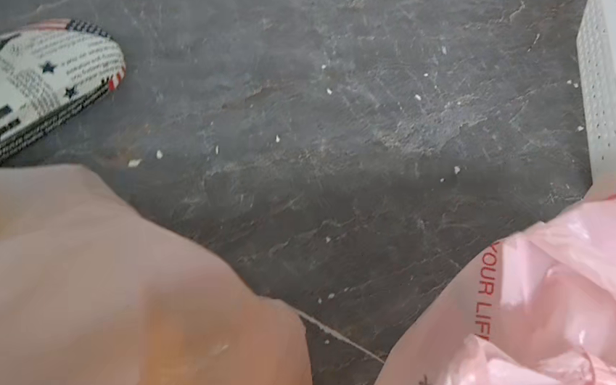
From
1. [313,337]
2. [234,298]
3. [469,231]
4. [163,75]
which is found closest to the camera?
[234,298]

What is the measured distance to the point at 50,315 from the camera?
0.15 m

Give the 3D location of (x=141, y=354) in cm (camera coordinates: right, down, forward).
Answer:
(-4.5, 4.3, 16.3)

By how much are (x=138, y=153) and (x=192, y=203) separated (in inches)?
1.88

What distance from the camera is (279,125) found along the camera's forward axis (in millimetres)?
364

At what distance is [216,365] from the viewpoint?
18.1cm

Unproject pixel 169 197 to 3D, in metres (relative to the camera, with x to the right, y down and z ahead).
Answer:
(-0.079, 0.001, 0.333)

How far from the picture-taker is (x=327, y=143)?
361 millimetres

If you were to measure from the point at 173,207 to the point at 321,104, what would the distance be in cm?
12.2

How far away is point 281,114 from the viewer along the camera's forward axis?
0.37 m

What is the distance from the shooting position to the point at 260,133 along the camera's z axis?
36.0 cm

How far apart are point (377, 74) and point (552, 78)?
0.17 metres

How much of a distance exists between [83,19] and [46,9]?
0.081ft

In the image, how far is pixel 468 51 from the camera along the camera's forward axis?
42.3cm

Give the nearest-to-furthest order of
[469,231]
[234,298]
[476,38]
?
1. [234,298]
2. [469,231]
3. [476,38]

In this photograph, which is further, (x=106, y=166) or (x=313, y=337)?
(x=106, y=166)

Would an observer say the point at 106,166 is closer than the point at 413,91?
Yes

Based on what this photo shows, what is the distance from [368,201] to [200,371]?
18.7 cm

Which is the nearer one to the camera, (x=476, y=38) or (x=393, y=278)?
(x=393, y=278)

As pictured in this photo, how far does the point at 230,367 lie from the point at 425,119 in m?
0.25

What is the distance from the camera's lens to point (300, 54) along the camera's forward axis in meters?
0.40

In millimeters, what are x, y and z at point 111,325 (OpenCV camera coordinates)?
(-52, 34, 160)

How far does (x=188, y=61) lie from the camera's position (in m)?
0.38
